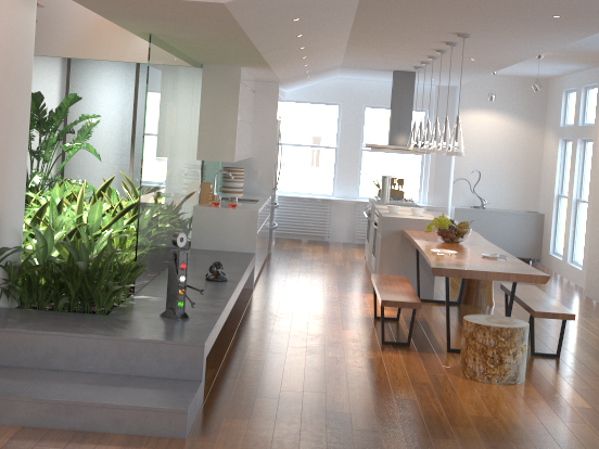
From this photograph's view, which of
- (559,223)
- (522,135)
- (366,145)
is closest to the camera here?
(366,145)

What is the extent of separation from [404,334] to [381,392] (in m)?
1.95

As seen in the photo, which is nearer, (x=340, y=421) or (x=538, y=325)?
(x=340, y=421)

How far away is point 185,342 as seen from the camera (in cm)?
562

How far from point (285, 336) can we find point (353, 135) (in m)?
7.54

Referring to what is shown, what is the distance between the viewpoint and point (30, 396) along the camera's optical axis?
5.08 m

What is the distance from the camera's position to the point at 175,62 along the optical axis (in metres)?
8.04

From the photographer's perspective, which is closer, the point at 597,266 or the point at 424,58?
the point at 424,58

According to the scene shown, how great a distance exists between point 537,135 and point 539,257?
1.83m

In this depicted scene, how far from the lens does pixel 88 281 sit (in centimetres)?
615

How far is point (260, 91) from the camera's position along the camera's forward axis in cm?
1226

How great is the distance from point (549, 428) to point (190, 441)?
84.3 inches

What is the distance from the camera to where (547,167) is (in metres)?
14.0

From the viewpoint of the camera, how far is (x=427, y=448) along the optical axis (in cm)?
518

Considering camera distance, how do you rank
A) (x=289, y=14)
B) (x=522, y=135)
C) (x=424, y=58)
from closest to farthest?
(x=289, y=14) < (x=424, y=58) < (x=522, y=135)

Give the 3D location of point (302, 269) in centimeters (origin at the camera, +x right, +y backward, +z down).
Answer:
(3, -1166, 54)

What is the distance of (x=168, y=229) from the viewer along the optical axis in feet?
27.6

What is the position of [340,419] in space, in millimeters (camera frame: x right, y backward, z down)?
(235, -5596, 1118)

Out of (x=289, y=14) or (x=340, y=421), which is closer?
(x=340, y=421)

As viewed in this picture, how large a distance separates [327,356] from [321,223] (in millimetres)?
7897

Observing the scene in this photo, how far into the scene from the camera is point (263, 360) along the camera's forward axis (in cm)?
689

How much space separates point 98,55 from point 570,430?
6705 mm

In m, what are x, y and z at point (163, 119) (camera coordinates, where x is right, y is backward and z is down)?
(-1.09, -7.67, -0.84)
